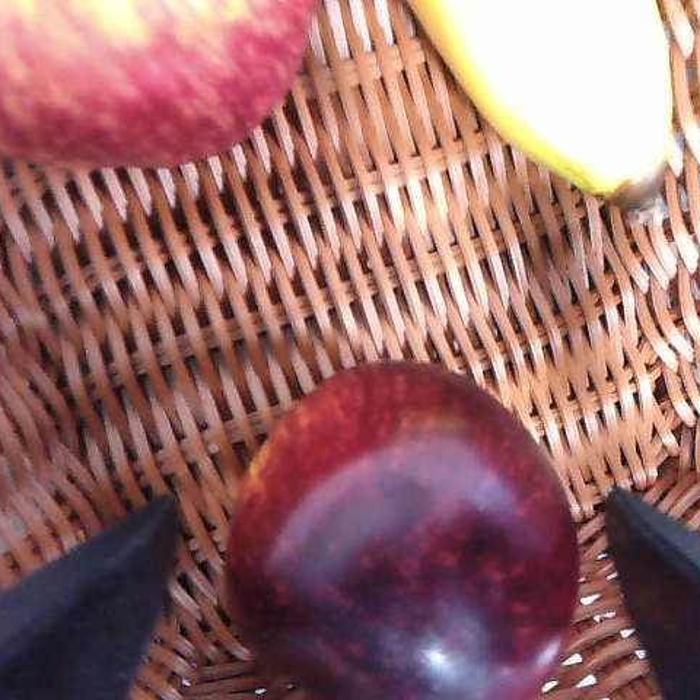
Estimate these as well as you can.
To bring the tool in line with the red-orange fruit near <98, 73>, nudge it left.
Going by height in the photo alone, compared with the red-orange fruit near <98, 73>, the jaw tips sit lower.
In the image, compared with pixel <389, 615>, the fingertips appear higher.
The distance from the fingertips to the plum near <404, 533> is 0.027 metres.
